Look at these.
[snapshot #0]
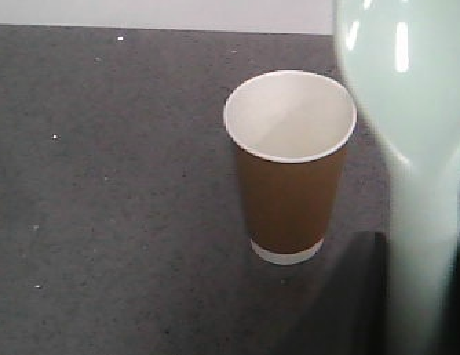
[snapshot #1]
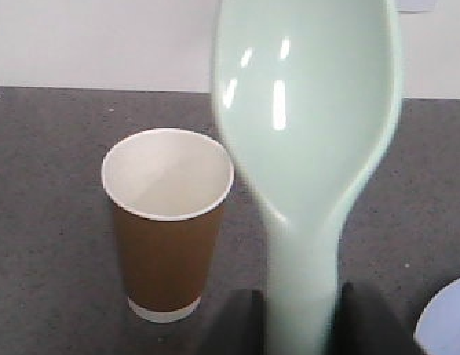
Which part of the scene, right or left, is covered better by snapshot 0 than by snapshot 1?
left
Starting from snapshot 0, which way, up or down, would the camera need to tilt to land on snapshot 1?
up
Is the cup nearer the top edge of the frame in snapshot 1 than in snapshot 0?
no
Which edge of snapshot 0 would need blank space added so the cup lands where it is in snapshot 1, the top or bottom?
top
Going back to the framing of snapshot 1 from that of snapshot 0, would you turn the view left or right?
right
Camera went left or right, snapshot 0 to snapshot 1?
right
